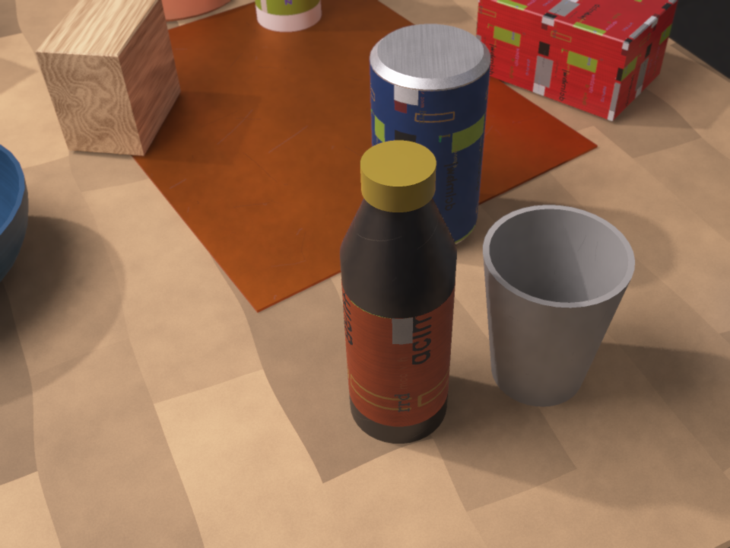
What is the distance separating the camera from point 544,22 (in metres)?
0.602

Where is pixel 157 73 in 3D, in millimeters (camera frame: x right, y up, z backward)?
(-151, 145, -609)

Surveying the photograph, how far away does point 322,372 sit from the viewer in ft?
1.502

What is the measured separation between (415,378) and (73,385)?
7.66 inches

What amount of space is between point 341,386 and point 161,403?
0.096 meters

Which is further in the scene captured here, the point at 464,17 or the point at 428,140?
the point at 464,17

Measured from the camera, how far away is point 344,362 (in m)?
0.462

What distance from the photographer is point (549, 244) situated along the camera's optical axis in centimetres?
43.0

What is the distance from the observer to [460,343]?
0.470 meters

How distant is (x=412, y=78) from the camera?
17.23 inches

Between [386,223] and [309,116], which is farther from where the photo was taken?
[309,116]

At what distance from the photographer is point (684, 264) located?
509mm

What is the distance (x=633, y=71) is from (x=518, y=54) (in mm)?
85

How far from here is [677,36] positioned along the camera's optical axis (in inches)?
80.72

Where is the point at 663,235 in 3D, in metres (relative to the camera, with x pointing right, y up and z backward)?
(0.188, 0.024, -0.528)

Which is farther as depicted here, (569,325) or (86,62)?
(86,62)

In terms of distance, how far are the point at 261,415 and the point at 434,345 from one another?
11.2 centimetres
